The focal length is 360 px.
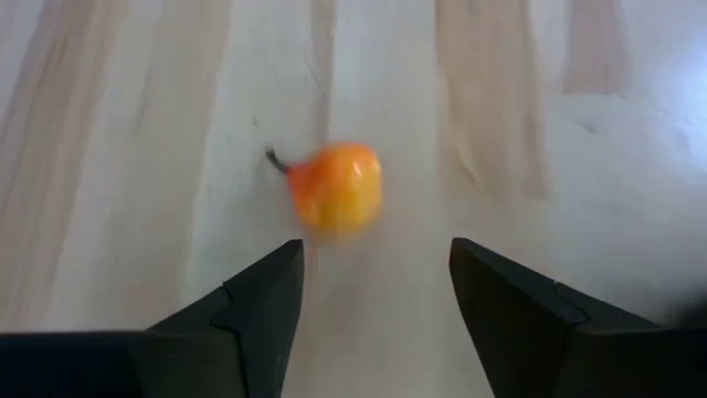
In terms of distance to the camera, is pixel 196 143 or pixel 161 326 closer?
pixel 161 326

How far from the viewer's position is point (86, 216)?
134 mm

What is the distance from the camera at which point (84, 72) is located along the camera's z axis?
151 mm

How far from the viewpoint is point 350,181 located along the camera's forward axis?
11.6 centimetres

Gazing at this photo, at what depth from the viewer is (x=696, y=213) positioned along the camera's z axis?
144 mm

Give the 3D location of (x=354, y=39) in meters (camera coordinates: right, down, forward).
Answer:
(0.002, -0.072, 0.162)

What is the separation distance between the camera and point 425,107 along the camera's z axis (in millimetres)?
153

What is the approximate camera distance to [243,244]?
133mm

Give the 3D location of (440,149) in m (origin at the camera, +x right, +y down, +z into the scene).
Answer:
(0.037, -0.020, 0.148)

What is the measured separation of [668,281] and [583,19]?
0.123m

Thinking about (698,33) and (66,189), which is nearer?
(66,189)

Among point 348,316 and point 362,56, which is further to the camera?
point 362,56

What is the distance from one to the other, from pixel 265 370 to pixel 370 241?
0.071 metres

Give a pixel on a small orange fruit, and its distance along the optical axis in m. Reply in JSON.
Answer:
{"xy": [337, 188], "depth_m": 0.116}

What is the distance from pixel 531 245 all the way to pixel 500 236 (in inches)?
0.49

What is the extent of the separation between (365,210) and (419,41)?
0.294ft

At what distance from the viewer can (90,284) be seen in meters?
0.127

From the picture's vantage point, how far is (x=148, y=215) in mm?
135
